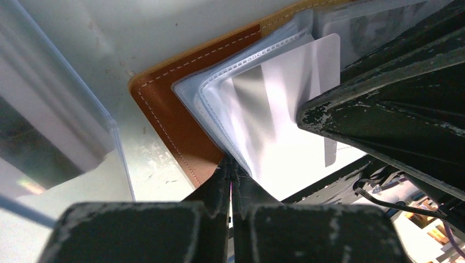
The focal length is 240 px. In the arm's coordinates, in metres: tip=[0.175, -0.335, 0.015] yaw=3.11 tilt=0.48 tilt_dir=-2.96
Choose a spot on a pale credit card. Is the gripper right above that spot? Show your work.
Pale credit card: pixel (324, 66)
Going straight down, the gripper lands at: (228, 156)
Gap right in the picture ≈ 0.043 m
Gap up in the picture ≈ 0.062 m
Picture right, in the arm's axes = (cos(yaw), sin(yaw)) = (cos(3.11), sin(3.11)) = (-1.000, 0.032)
Picture up, in the arm's axes = (-sin(yaw), cos(yaw)) = (-0.032, -1.000)
Move = gap right × picture right + gap up × picture up = 0.043 × (-1.000, 0.032) + 0.062 × (-0.032, -1.000) = (-0.045, -0.061) m
New position = tip + move = (0.175, -0.335) + (-0.045, -0.061) = (0.130, -0.396) m
Distance to move = √((-0.045)² + (-0.061)²) = 0.076 m
Lined up (within 0.02 m)? 0.076 ≥ 0.02, so no
